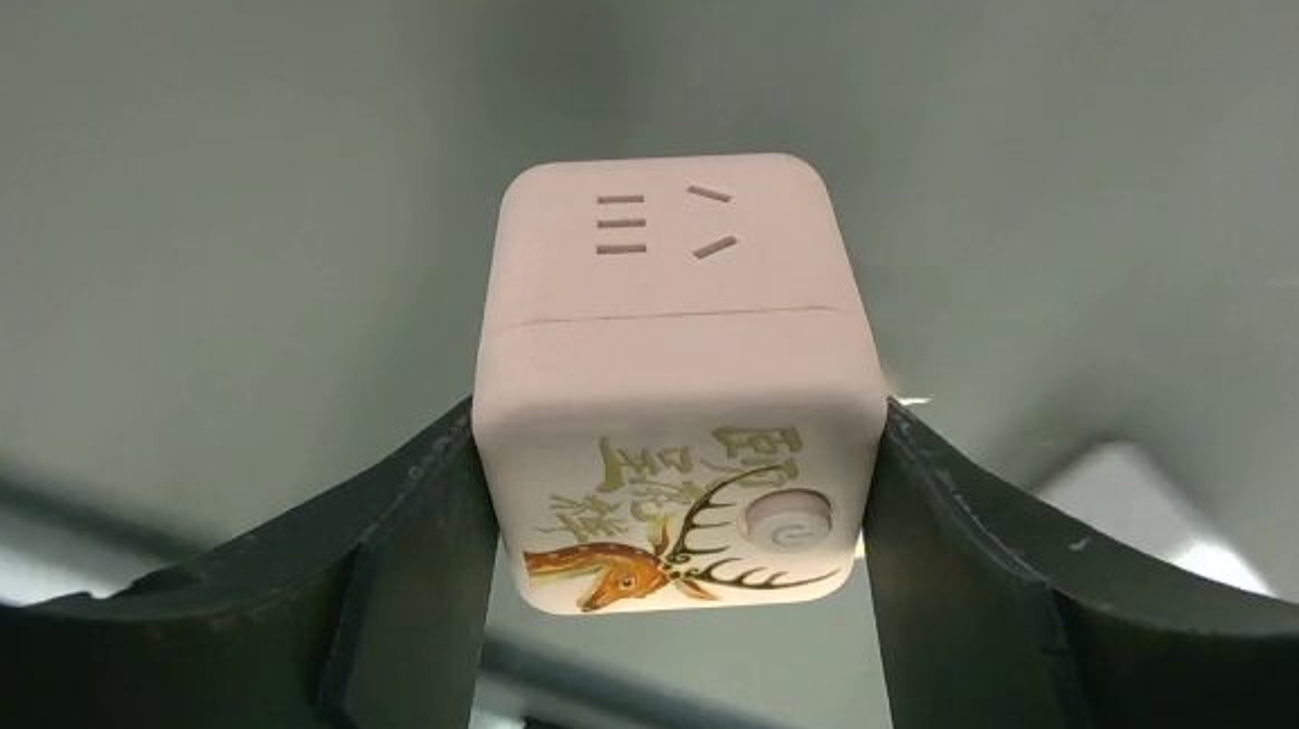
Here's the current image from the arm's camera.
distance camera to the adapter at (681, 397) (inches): 4.4
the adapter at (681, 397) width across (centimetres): 5.4
